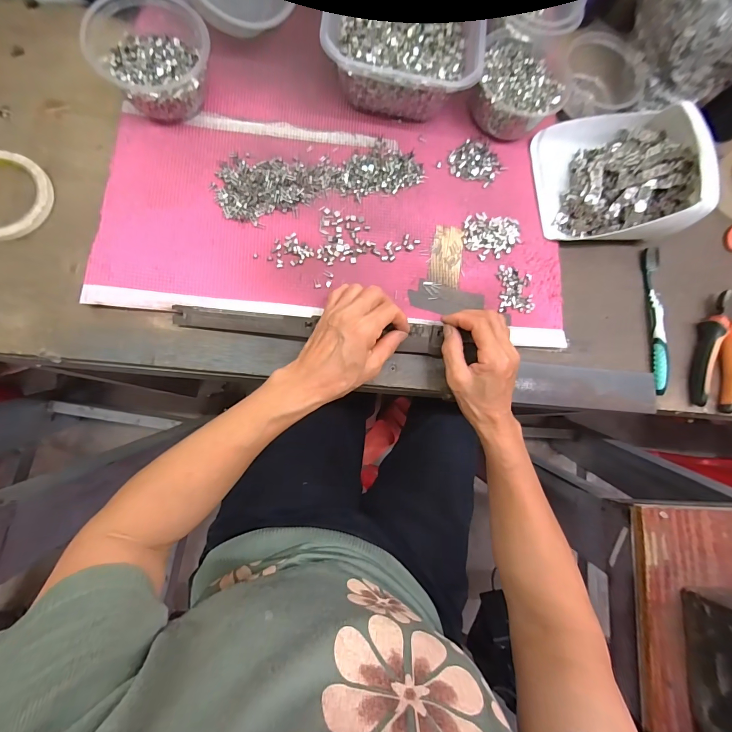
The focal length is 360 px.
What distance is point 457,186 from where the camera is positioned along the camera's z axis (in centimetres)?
43.6

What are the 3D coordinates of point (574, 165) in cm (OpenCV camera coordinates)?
(26.7, -25.7, 45.5)

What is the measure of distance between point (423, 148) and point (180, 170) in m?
0.29

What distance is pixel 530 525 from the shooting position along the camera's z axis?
0.35 metres

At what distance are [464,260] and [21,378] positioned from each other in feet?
3.96

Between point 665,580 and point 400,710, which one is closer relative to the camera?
point 400,710

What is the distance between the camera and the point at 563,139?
0.45 m

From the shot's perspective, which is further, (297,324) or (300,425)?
(300,425)

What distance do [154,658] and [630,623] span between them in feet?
1.77

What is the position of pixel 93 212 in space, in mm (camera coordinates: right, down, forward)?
(-292, -164, 381)

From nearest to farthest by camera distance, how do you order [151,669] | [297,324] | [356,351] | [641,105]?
[151,669], [356,351], [297,324], [641,105]

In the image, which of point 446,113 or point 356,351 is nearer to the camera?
point 356,351

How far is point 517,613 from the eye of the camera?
364 millimetres

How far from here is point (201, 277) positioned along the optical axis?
1.260 ft

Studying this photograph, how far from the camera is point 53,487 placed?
486 millimetres

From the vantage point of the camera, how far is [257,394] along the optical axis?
0.32m

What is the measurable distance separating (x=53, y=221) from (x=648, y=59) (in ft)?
2.40

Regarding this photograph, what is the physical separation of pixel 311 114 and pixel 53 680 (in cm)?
53.4

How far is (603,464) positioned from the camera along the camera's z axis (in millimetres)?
891

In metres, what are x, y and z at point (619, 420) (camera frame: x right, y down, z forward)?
(0.855, 0.183, 1.200)

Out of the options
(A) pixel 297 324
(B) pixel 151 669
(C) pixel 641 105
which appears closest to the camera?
(B) pixel 151 669

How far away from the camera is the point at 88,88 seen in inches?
16.24

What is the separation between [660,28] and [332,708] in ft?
2.46
